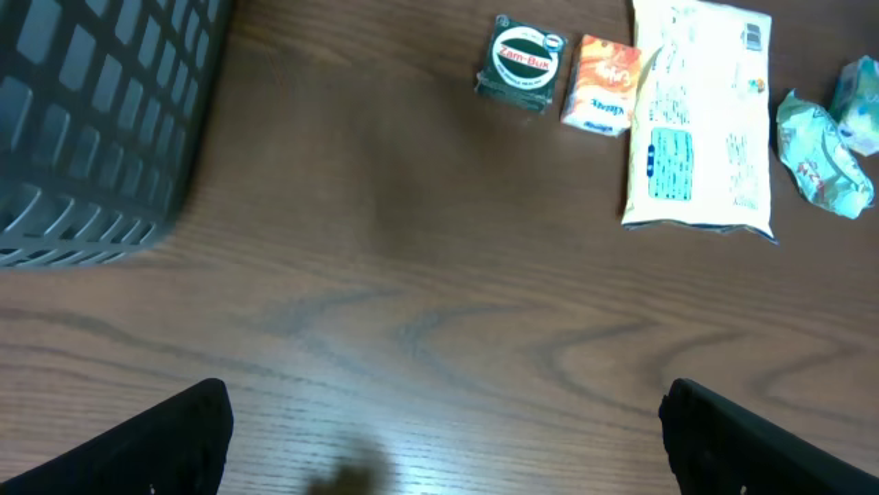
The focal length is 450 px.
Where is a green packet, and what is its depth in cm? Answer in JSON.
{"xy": [517, 77], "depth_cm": 36.0}
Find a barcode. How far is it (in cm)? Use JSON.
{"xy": [751, 36], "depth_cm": 37.6}
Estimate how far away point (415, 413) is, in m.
0.340
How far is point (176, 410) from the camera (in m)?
0.081
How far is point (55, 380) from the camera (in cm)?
31.5
